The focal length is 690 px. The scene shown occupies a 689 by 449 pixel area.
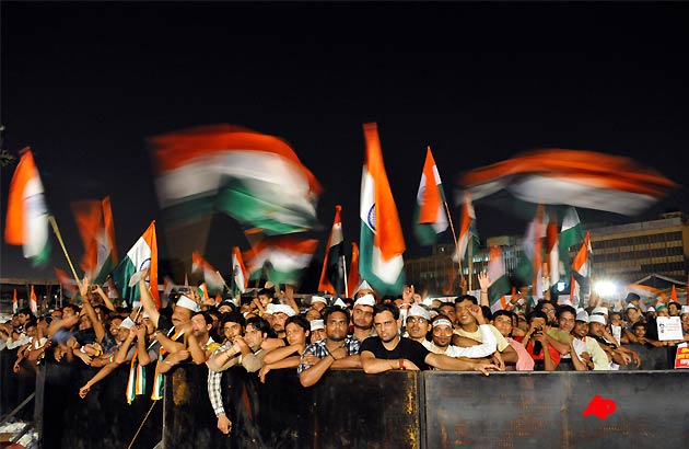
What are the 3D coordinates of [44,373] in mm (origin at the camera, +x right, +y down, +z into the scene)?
(-4050, 2014, 9250)

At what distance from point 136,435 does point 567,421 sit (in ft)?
16.4

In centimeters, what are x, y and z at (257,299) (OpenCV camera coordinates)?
(-140, 120, 1102)

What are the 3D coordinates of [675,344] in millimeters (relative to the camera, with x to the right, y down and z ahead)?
(4878, 1766, 10109)

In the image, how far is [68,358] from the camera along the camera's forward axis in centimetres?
905

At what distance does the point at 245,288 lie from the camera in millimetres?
18281

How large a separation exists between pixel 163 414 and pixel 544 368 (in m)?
3.91

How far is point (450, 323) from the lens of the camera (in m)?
6.44

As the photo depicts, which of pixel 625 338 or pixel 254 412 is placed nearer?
pixel 254 412

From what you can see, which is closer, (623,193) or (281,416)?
(281,416)

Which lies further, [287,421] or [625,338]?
[625,338]

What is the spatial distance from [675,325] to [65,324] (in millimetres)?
8956

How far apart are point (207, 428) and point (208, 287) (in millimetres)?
13889

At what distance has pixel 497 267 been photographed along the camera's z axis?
44.9 feet

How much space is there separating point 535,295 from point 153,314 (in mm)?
12528

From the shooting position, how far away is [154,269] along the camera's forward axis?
12.4 meters

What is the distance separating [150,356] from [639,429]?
5296 mm

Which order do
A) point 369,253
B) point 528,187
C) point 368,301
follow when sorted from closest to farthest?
1. point 368,301
2. point 369,253
3. point 528,187

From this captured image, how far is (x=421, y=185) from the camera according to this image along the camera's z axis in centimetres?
1195

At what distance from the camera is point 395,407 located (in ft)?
16.4

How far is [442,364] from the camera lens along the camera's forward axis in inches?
215

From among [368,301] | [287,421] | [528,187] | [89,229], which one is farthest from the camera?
[89,229]

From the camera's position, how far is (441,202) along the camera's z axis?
38.7 feet
